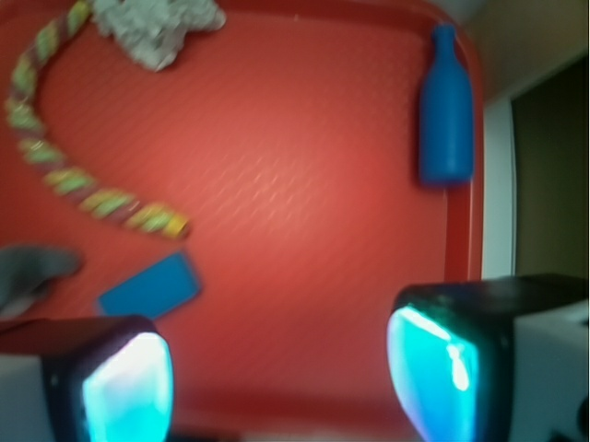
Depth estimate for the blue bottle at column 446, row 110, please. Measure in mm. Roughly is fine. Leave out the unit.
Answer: 208
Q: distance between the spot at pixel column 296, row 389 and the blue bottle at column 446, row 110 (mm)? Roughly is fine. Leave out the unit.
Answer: 226
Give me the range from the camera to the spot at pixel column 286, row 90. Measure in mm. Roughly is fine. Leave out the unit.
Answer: 234
